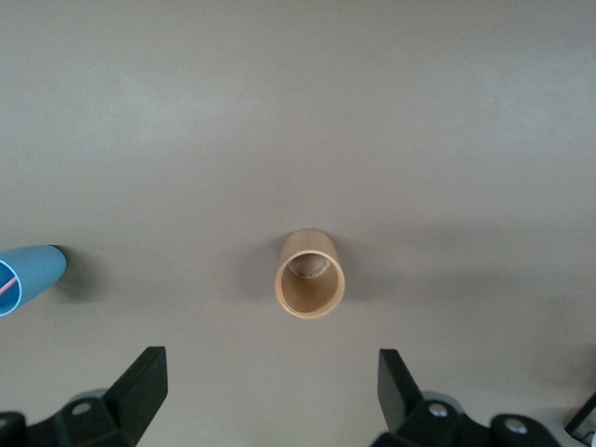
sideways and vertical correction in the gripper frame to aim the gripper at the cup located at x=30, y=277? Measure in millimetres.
left 331 and down 40
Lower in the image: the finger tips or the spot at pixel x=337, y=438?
the spot at pixel x=337, y=438
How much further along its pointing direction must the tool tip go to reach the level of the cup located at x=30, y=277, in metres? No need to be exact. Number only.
0.29
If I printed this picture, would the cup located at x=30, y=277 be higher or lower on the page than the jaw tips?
higher
